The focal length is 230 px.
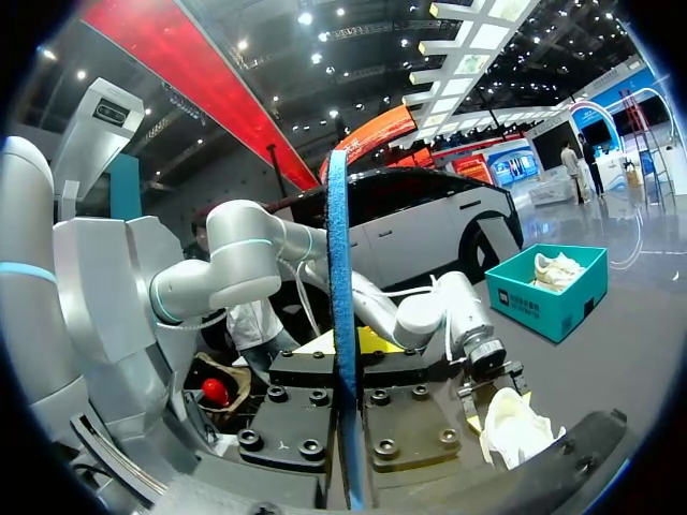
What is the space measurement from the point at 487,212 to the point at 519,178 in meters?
5.854

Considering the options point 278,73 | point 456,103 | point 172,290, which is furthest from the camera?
point 456,103

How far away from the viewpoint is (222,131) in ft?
16.810

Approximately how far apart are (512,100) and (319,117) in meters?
7.613

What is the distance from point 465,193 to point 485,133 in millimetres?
6924

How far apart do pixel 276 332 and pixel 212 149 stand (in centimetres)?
654.9

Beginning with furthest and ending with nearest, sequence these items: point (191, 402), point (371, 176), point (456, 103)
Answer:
1. point (456, 103)
2. point (371, 176)
3. point (191, 402)

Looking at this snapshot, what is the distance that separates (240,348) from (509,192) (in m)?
3.557

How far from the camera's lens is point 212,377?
1474 mm

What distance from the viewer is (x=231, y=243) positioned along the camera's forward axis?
0.348m

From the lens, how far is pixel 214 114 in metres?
4.238

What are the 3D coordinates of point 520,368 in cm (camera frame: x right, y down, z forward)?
(31.8, 22.1, 28.0)

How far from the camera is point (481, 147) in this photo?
6870 mm

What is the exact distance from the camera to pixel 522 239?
2.530m

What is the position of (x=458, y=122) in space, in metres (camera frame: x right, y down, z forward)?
(4.068, -4.499, 6.590)

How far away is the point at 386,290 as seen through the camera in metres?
2.625

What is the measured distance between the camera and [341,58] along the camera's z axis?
436.7 centimetres

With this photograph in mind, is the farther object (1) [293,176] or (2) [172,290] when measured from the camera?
(1) [293,176]

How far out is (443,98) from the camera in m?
6.077

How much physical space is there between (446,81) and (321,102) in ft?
13.341

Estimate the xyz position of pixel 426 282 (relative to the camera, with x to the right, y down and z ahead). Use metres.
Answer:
(0.965, 0.421, 2.588)

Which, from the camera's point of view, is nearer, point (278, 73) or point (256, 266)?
point (256, 266)

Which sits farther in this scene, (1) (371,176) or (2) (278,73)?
(2) (278,73)
